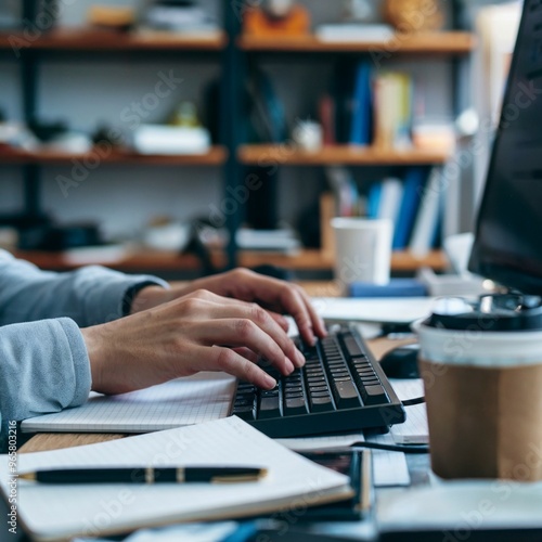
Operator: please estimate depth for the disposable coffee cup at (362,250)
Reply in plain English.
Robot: Approximately 159.4 cm.
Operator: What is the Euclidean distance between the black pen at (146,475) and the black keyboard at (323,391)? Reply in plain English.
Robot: About 20.9 cm apart.
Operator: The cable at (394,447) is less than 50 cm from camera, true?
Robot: No.
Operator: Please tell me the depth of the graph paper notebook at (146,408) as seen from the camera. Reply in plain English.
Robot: Its depth is about 95.8 cm.
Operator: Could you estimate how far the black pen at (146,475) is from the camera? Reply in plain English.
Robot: Approximately 76.2 cm.
